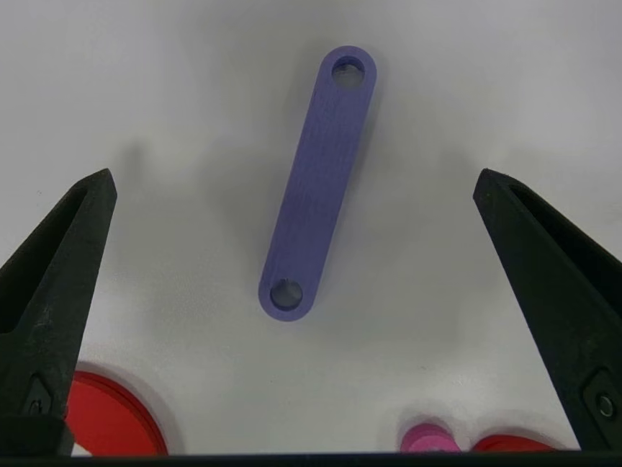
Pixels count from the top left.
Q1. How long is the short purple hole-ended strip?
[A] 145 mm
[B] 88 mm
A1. [B]

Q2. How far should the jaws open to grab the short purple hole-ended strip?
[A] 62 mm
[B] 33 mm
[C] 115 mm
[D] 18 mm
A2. [D]

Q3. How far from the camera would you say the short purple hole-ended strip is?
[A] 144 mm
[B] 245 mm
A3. [A]

